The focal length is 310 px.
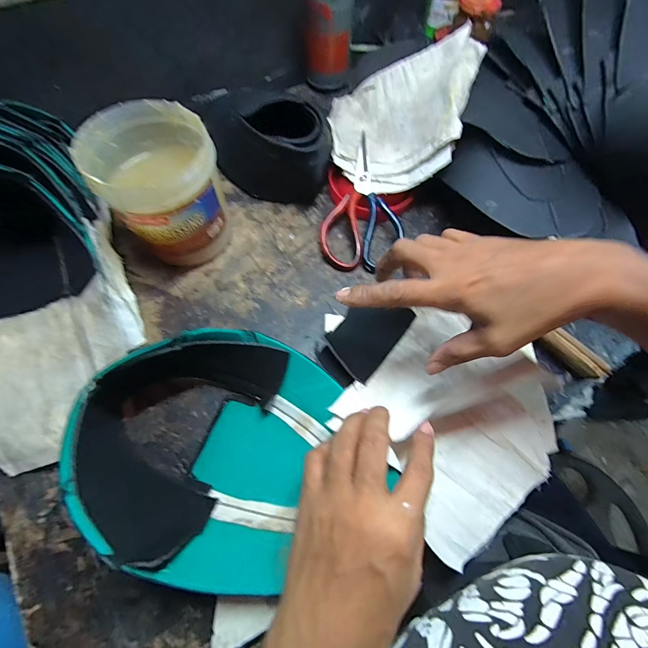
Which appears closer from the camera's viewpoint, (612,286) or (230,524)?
(612,286)

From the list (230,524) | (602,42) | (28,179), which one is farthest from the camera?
(602,42)

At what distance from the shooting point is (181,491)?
267 millimetres

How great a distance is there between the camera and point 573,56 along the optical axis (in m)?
0.32

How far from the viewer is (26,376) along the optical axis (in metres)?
0.29

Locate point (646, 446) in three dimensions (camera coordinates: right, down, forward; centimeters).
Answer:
(107.1, 40.8, 104.1)

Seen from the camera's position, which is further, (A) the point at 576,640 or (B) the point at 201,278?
(B) the point at 201,278

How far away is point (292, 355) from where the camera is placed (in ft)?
0.92

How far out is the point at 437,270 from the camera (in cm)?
22.5

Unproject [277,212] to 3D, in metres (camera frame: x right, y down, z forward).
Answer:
(-0.064, -0.152, 0.430)

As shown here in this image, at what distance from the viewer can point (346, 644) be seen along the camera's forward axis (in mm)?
159

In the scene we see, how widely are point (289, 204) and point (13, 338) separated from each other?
339mm

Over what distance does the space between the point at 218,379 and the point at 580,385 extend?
38.7cm

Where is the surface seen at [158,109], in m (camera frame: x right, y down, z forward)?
(-0.168, -0.217, 0.317)

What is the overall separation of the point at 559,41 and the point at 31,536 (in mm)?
700

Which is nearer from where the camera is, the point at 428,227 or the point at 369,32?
the point at 428,227

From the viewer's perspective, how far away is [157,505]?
25.3 centimetres

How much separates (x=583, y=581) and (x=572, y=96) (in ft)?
1.41

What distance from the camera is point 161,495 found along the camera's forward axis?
10.37 inches

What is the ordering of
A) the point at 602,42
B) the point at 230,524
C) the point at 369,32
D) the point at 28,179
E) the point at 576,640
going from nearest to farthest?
the point at 576,640
the point at 230,524
the point at 28,179
the point at 602,42
the point at 369,32

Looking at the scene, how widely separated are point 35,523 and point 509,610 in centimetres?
37.2

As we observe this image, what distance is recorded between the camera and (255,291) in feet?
1.25

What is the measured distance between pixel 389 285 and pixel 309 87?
0.50 metres
